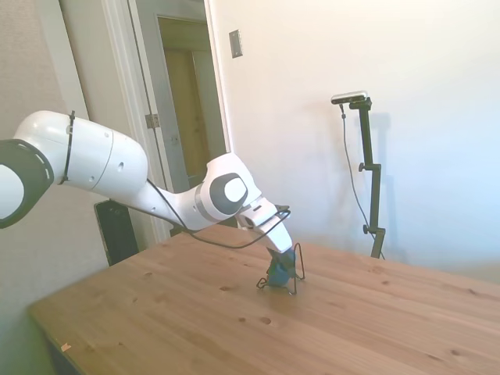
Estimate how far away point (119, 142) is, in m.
0.488
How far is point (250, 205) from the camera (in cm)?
71.4
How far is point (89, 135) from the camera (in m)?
0.455
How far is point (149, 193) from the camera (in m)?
0.634
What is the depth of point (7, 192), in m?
0.346
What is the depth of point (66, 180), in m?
0.456
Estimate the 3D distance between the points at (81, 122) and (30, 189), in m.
0.138
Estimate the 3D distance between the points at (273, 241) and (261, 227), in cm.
4.1
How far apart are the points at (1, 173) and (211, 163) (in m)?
0.412
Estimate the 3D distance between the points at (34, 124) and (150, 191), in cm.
25.3
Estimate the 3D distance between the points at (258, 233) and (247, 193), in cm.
12.9
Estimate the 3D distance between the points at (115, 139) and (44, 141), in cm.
9.5
